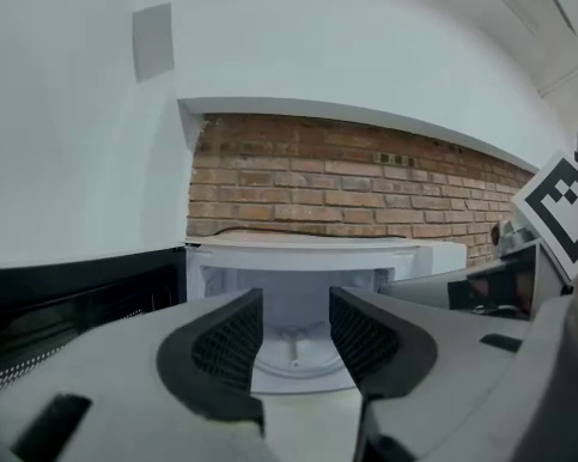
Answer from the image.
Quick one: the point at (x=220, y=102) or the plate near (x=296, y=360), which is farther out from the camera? point at (x=220, y=102)
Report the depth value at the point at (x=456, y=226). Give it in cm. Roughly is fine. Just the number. 65
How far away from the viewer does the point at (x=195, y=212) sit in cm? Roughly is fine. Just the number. 59
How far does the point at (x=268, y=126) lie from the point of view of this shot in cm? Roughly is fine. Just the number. 60
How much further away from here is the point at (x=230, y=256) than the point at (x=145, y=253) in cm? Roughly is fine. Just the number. 9
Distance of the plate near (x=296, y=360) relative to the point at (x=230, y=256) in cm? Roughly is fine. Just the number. 22
